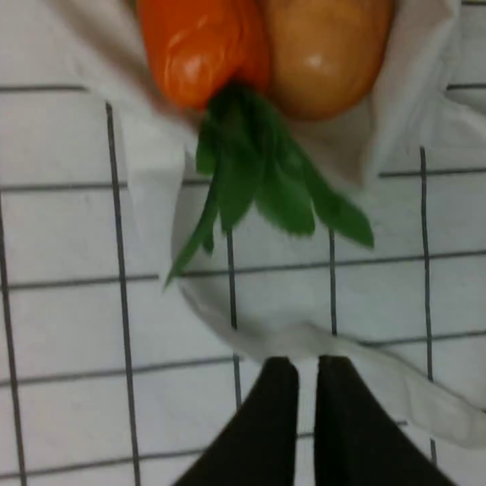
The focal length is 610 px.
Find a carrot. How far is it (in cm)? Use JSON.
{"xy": [205, 39], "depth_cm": 18.5}
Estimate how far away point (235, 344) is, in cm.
27.8
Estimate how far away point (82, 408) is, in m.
0.27
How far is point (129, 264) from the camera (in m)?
0.27
